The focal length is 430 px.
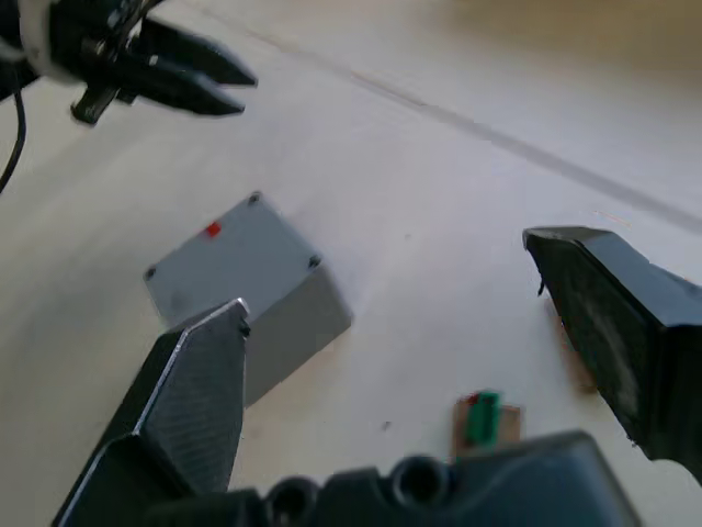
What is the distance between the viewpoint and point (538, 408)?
181 millimetres

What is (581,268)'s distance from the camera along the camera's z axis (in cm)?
7.6

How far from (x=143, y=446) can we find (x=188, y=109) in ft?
0.698

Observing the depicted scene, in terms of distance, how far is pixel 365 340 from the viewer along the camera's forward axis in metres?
0.210

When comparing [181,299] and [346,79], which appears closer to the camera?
[181,299]

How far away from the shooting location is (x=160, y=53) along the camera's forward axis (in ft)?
0.763

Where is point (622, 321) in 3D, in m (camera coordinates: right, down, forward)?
(0.043, 0.010, 0.067)

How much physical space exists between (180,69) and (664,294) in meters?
0.240

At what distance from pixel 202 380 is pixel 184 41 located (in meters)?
0.222

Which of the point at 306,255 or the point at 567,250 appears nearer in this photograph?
the point at 567,250

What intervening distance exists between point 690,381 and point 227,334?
0.082m

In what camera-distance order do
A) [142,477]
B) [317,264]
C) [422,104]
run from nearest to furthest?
1. [142,477]
2. [317,264]
3. [422,104]

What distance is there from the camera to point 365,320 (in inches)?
8.52

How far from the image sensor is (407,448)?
17.7 cm

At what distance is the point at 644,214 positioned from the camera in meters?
0.227

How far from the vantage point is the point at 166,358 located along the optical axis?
73 millimetres

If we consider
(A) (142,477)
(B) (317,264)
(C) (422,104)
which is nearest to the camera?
(A) (142,477)

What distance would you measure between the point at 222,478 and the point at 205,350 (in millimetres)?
23

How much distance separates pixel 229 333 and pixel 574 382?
0.159m

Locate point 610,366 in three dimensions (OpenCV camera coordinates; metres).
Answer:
(0.045, 0.018, 0.073)

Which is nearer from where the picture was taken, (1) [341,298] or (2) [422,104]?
(1) [341,298]

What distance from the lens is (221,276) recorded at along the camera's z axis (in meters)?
0.194

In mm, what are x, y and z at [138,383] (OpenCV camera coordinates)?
(-35, 20, 70)
